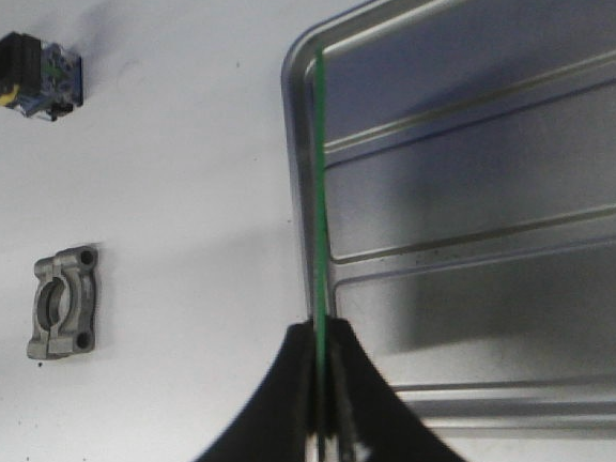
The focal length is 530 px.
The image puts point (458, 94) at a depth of 0.179 m.
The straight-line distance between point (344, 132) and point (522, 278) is 0.084 m.
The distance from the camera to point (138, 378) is 0.245 m.
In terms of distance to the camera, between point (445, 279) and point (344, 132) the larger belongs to point (344, 132).
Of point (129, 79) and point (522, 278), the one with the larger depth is point (129, 79).
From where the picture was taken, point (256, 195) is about 0.224 m away.
